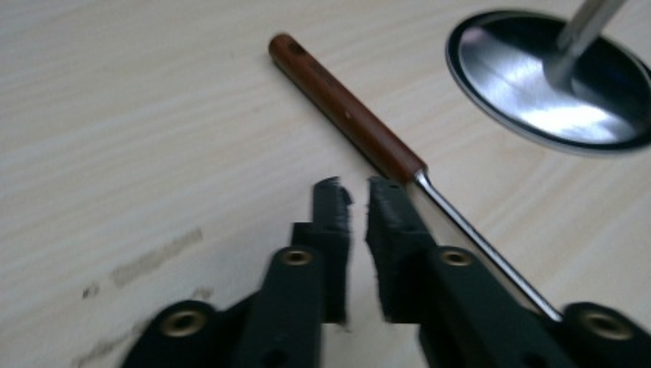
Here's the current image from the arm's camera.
(1) The brown wooden handle vs the thin metal shaft at pixel (536, 299), which is nearer the lens?
(1) the brown wooden handle
(2) the thin metal shaft
Solution: 2
(2) For my lab report, what is the width of the brown wooden handle? (in cm)
Solution: 1.8 cm
(3) Between the thin metal shaft at pixel (536, 299) and the brown wooden handle at pixel (376, 141), what's the distance?
(1) 9.8 cm
(2) 18.8 cm
(3) 5.1 cm
Solution: 1
